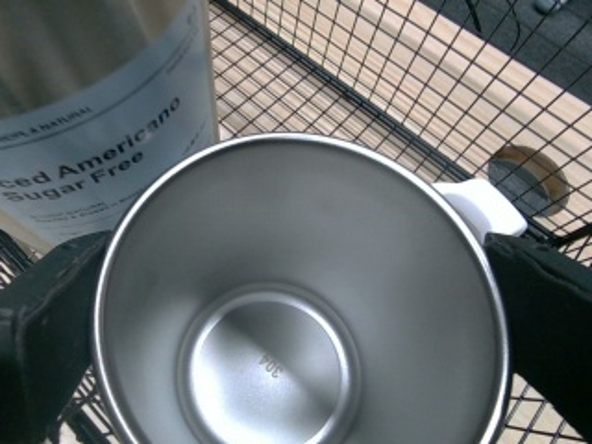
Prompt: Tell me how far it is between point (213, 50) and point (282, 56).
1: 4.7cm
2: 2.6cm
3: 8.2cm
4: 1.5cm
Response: 1: 4.7cm

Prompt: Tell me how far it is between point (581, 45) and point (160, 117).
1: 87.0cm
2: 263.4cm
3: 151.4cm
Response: 3: 151.4cm

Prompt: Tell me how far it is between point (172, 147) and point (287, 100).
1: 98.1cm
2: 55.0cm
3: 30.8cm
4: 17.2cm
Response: 4: 17.2cm

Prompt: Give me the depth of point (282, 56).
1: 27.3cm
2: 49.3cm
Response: 1: 27.3cm

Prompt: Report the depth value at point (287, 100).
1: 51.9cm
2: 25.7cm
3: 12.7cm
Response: 2: 25.7cm

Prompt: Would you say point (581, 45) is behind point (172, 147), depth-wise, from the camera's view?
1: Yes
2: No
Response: 1: Yes

